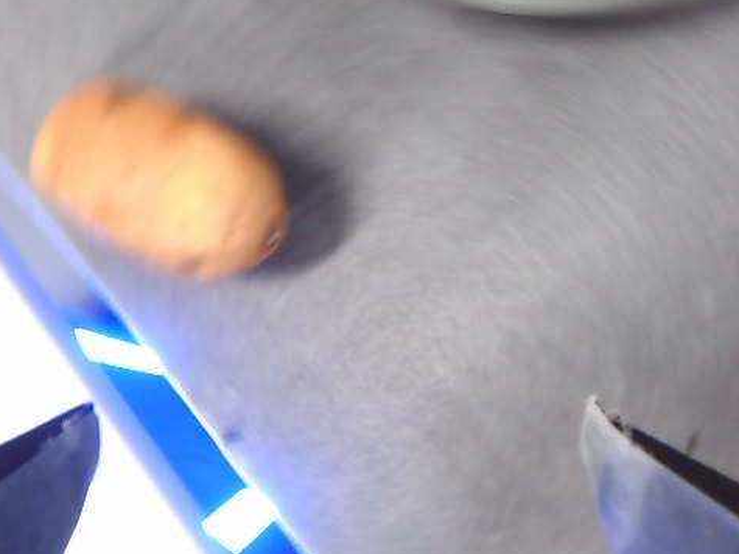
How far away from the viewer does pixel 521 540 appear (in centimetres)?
24.7

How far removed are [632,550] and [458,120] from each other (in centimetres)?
18.6

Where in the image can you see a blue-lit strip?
(157, 430)

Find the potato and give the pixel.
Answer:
[157, 181]

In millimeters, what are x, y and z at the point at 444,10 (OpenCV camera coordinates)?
(29, -103, 274)

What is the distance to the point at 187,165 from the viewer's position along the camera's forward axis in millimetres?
226

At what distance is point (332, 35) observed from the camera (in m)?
0.280

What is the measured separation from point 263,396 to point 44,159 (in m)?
0.115

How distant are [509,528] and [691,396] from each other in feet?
0.256

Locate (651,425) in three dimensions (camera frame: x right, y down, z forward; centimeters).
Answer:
(9.8, 5.2, 24.5)

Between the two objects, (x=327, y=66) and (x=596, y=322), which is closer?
(x=596, y=322)

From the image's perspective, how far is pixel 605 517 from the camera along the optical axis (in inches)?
4.84

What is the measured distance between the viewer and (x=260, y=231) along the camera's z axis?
0.230 metres

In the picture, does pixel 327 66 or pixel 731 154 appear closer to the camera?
pixel 731 154

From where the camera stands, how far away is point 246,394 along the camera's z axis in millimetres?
267

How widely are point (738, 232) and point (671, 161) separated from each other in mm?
34

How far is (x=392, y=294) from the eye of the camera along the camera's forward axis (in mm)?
264

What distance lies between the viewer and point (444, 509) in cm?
25.2

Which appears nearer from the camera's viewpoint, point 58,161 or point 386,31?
point 58,161
